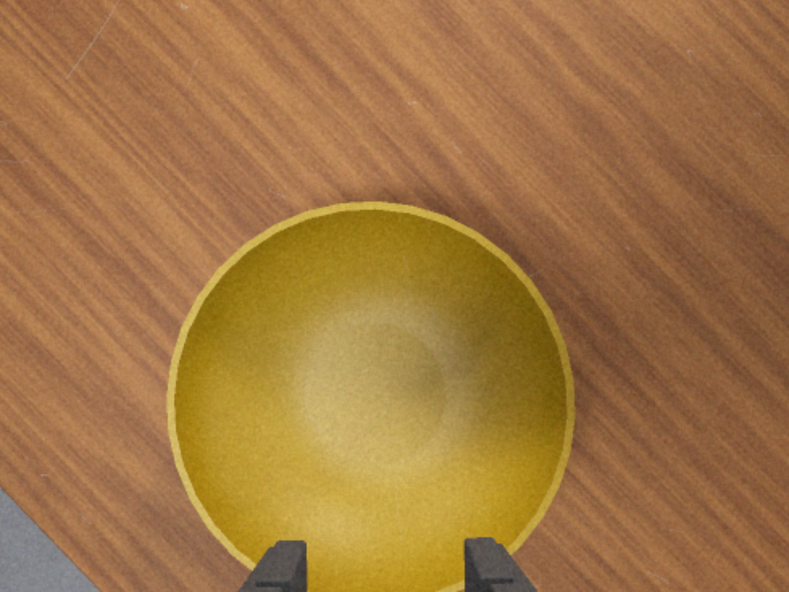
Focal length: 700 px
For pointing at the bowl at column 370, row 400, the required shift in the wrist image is up.
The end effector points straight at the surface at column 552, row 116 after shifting 0.074 metres to the right and 0.151 metres up.
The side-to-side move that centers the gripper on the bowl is 0.006 metres to the left.
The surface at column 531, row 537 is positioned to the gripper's right.
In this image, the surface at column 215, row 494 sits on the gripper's left.
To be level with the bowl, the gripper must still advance 0.156 metres.
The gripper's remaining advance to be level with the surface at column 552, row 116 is 0.152 metres.
